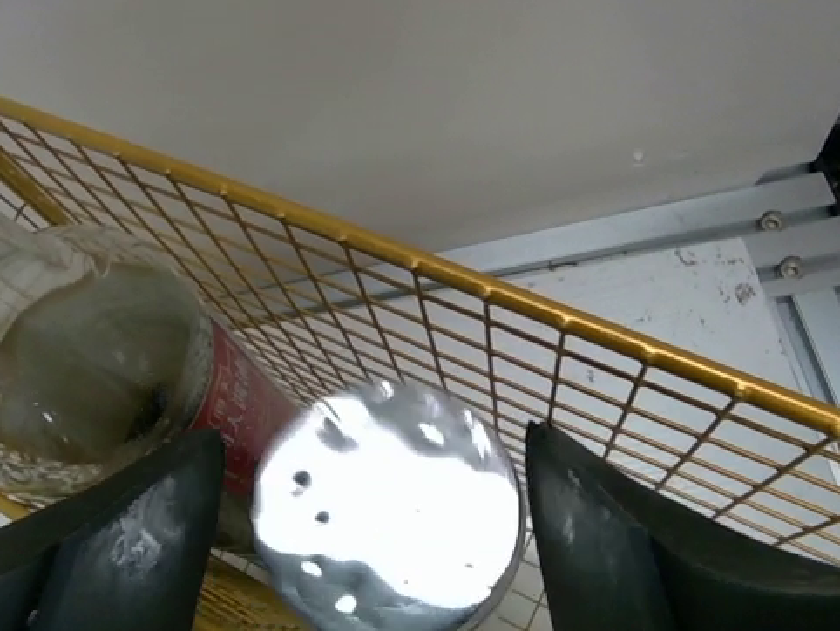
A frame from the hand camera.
Tell me the width of the silver-capped bottle in the real world.
I'd estimate 0.058 m.

Depth of the silver-capped bottle from the viewer?
The depth is 0.145 m.

